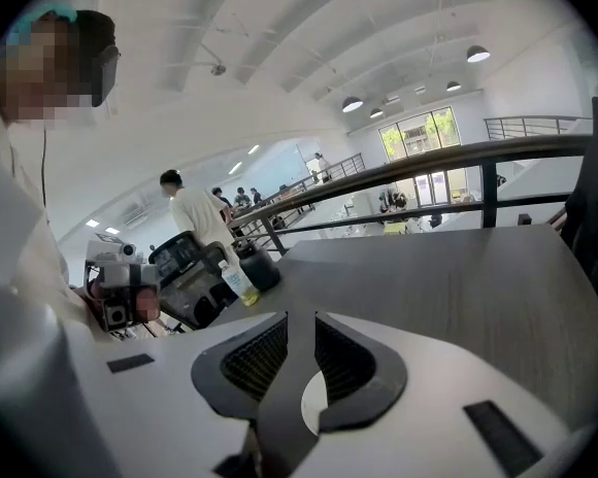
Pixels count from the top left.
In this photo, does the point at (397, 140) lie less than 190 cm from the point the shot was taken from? No
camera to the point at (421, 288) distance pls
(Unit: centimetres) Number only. 32.1
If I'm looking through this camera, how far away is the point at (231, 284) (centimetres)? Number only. 53.6
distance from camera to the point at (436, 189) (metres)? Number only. 3.068
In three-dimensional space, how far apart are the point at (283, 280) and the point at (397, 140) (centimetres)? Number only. 453.8
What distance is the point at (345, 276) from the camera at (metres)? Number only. 0.499
